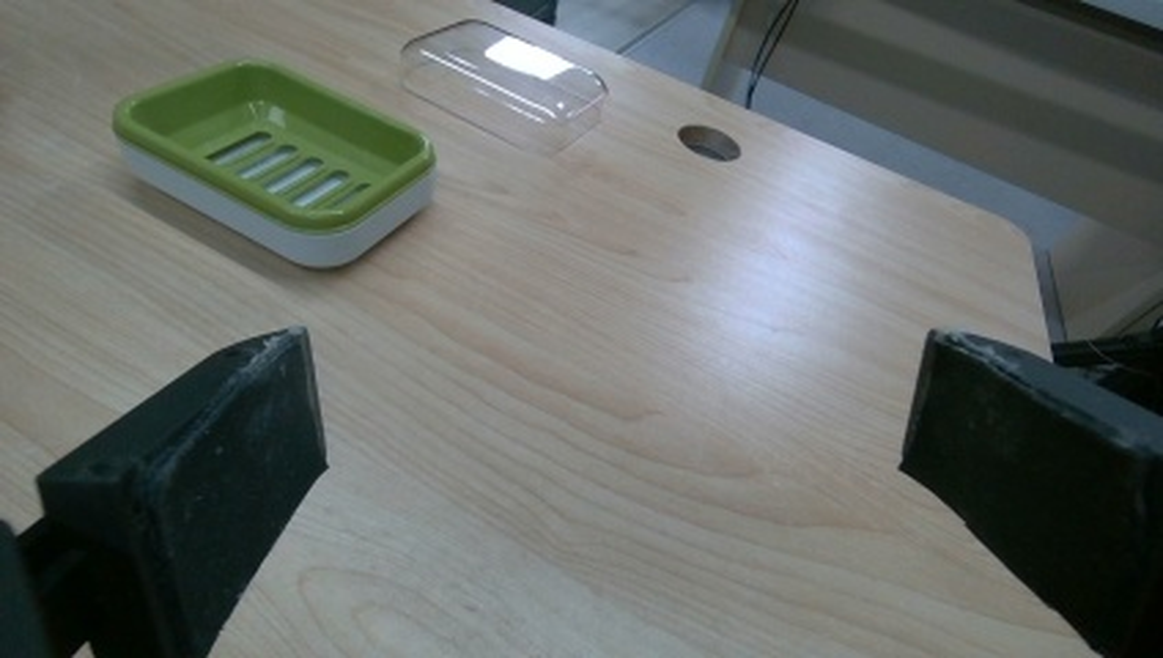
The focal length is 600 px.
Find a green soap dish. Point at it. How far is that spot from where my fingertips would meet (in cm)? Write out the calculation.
Where the fingertips would meet: pixel (627, 363), depth ≈ 11.2 cm
Green soap dish: pixel (267, 152), depth ≈ 31.2 cm
Forward = object depth - fingertip depth = 31.2 - 11.2 = 20.0 cm
Right of the fingertips ≈ -17.3 cm
Down from the fingertips ≈ -9.9 cm
Straight-line distance = sqrt(forward^2 + right^2 + down^2) = sqrt(20.0^2 + (-17.3)^2 + (-9.9)^2) = 28.2 cm
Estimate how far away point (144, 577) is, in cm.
5.4
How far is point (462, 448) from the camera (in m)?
0.229
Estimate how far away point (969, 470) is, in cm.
7.7
